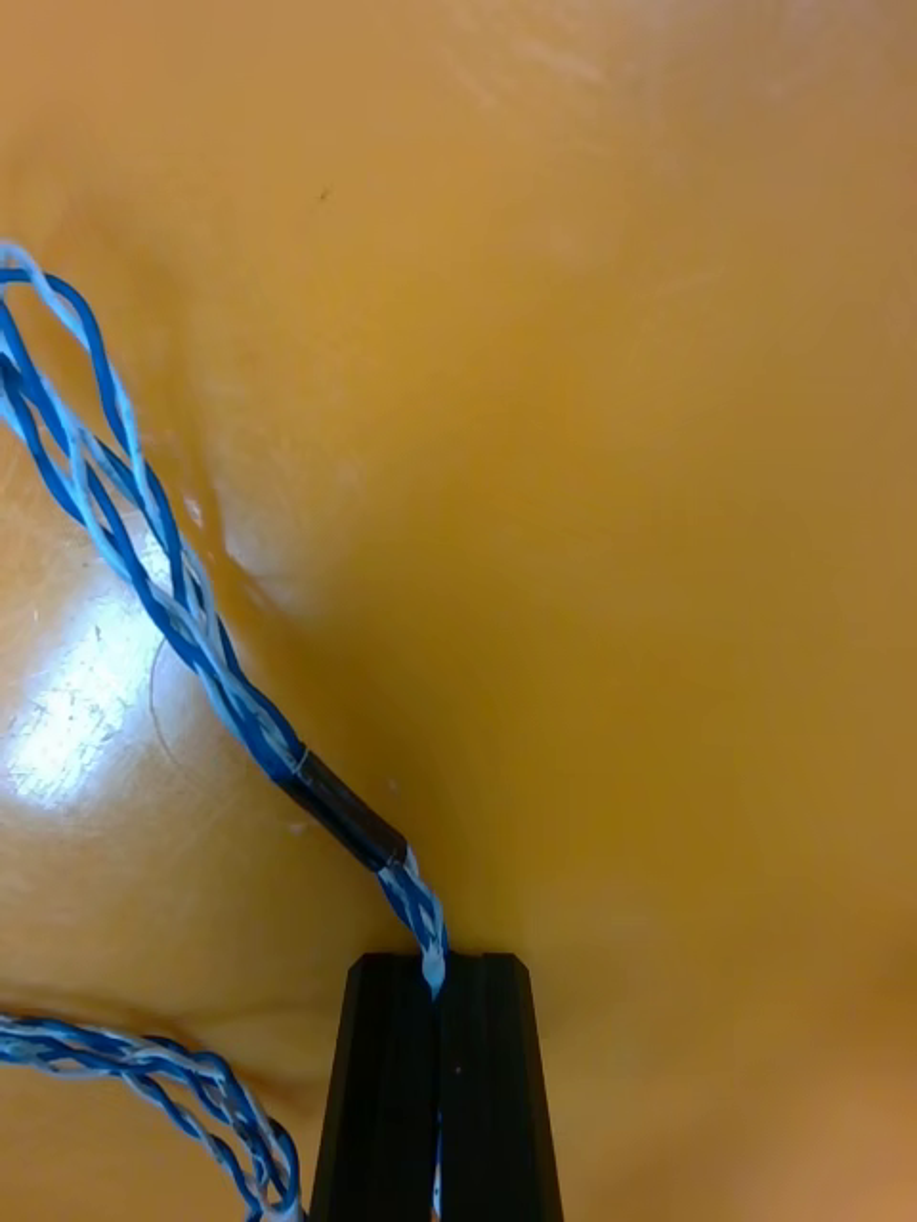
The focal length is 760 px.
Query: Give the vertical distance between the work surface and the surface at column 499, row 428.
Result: 0.0 centimeters
